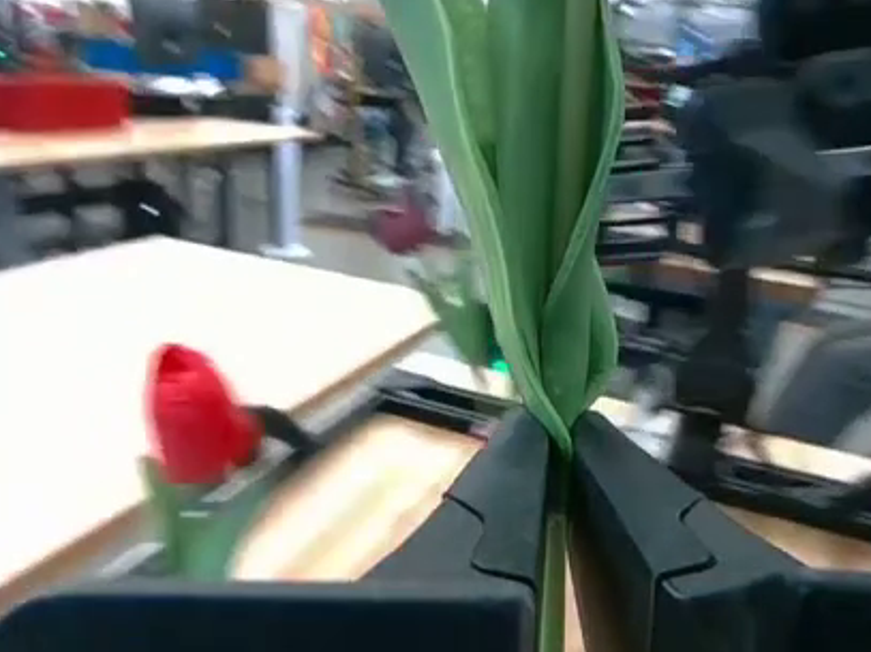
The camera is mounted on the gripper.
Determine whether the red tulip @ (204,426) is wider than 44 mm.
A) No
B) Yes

A) No

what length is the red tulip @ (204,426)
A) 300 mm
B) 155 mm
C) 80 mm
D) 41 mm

D) 41 mm

